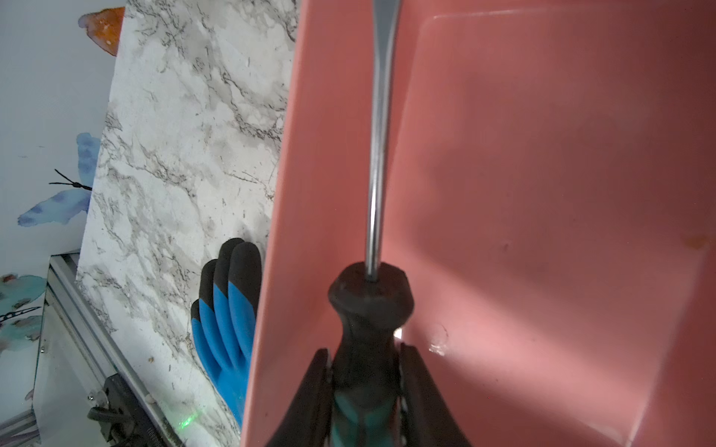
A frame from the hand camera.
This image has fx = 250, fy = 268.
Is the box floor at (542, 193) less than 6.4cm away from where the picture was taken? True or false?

false

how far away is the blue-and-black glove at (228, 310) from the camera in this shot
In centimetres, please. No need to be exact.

approximately 17cm

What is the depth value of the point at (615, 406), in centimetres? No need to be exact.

approximately 11cm

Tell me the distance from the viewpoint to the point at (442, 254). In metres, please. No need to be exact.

approximately 0.14m

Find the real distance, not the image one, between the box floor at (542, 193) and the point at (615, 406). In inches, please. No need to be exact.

approximately 4in

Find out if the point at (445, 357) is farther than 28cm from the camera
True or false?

false

